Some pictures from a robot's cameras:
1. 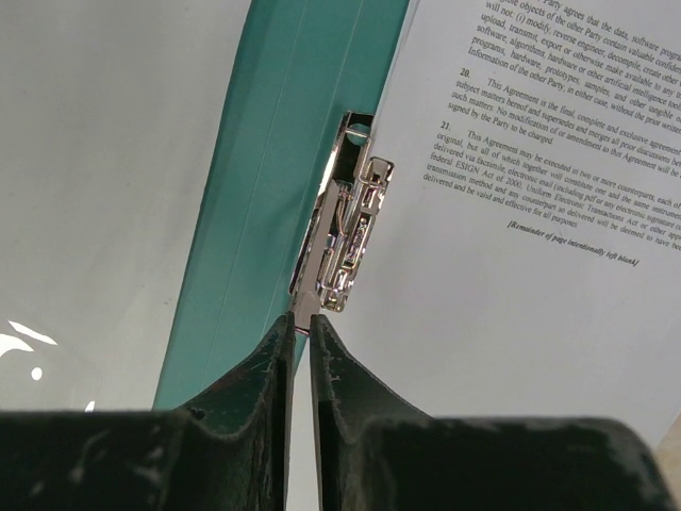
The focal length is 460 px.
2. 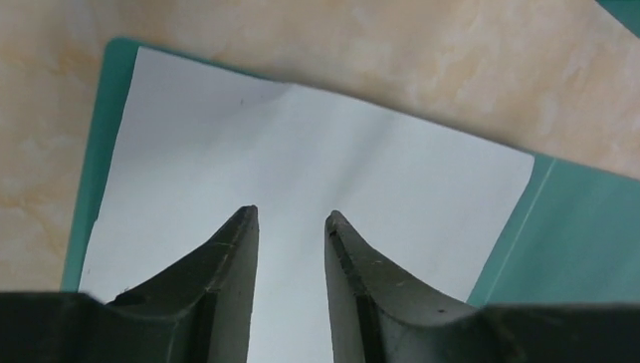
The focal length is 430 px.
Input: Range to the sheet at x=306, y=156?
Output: 0.202 m.
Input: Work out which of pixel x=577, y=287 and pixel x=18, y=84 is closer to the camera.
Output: Pixel x=18, y=84.
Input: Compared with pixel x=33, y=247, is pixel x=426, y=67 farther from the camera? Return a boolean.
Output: True
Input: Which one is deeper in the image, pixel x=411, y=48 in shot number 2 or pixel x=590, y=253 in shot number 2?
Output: Pixel x=590, y=253 in shot number 2.
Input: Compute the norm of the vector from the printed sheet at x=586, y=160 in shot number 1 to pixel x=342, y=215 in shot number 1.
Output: 0.118 m.
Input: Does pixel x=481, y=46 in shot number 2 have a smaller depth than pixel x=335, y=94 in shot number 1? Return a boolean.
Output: False
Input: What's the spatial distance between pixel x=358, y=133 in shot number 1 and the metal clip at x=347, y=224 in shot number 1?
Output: 0.038 m.
